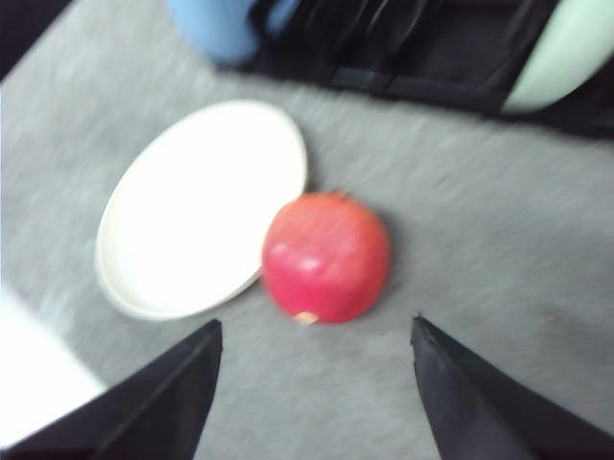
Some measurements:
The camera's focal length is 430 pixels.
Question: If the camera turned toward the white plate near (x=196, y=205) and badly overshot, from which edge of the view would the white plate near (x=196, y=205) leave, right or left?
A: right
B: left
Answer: A

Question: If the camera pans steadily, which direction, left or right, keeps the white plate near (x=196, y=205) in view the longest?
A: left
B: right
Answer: A

